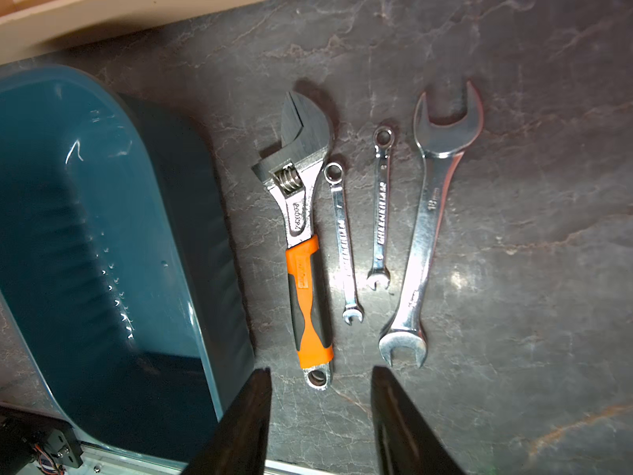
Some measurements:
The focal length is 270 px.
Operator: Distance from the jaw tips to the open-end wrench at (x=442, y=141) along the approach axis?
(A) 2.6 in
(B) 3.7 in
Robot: B
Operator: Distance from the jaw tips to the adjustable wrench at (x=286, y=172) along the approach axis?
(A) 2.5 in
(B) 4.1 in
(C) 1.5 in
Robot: B
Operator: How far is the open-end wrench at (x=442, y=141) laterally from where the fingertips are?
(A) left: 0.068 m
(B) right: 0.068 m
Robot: B
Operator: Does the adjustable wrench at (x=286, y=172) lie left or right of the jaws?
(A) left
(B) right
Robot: A
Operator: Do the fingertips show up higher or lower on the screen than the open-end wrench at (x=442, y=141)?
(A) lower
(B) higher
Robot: A
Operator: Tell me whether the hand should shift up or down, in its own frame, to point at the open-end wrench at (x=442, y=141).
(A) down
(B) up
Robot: B
